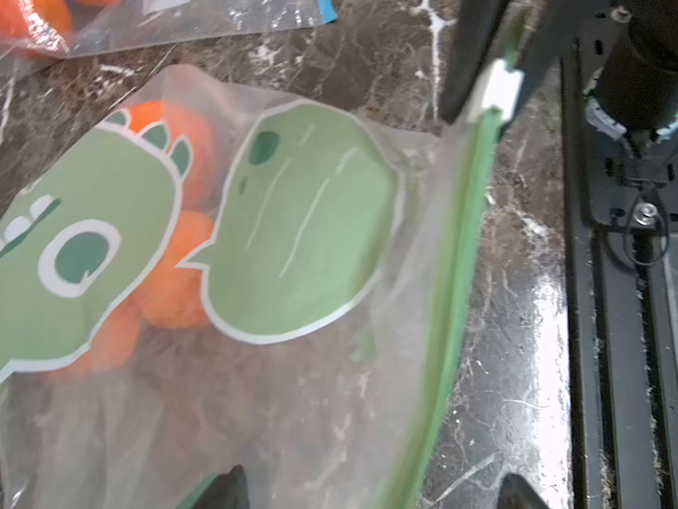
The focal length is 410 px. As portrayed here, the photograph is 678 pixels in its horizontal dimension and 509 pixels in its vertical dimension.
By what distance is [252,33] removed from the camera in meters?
0.398

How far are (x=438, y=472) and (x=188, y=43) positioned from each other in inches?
16.03

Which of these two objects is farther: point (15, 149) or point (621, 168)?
point (15, 149)

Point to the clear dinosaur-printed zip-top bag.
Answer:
(295, 227)

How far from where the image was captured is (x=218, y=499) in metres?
0.083

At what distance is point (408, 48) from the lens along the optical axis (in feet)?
1.201

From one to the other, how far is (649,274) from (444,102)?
232 millimetres

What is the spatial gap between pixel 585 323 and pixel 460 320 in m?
0.203

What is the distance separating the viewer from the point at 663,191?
269 mm

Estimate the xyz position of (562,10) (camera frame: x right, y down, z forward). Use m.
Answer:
(0.054, -0.054, 0.094)

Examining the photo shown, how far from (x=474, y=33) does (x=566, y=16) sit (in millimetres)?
23

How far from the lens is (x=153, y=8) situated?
42.2cm

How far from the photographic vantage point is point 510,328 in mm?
263

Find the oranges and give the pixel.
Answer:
(175, 278)

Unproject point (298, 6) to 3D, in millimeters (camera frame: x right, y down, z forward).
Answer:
(-38, -225, 404)

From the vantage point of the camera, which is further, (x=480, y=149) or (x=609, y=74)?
(x=609, y=74)

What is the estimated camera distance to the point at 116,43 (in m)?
0.406

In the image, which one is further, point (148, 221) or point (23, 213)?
point (23, 213)

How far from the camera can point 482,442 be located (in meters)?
0.240
